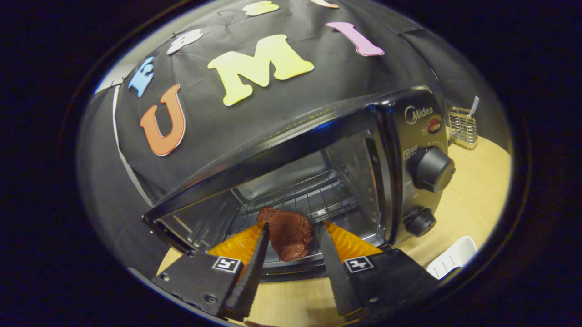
Tell me the distance from the viewpoint to the black electric oven at (x=409, y=136).
About 6.8 cm
From where this photo was taken, how far away is the surface at (x=298, y=176)?
About 34.9 cm
Tell me the distance from the viewpoint to the surface at (x=412, y=198).
About 8.7 cm
